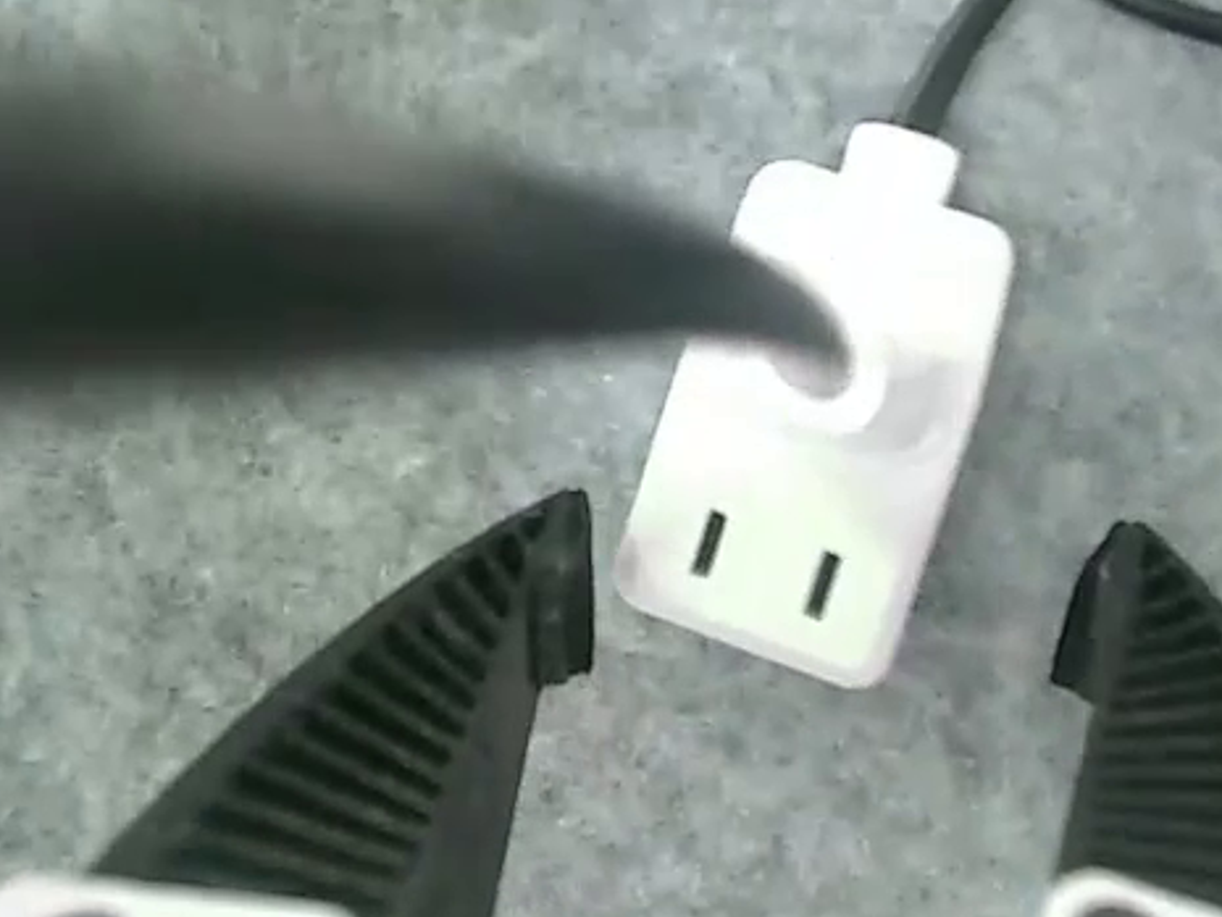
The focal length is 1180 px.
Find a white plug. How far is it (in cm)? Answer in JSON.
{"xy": [794, 490], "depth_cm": 12.1}
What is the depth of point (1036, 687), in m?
0.137
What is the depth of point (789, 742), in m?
0.139
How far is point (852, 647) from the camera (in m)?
0.119
